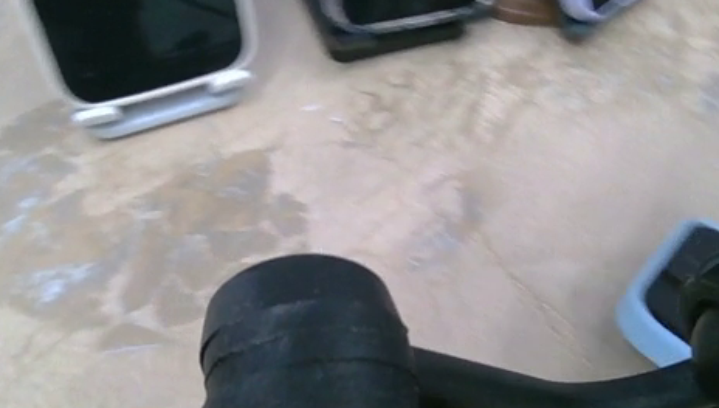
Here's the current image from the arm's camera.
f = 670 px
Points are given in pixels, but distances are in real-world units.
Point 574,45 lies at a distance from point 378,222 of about 140 millimeters.
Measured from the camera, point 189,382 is 208 millimeters away.
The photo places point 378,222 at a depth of 249 millimeters.
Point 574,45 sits 316 millimeters from the camera.
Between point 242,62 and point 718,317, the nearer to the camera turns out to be point 718,317.
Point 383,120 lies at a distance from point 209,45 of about 74 millimeters.
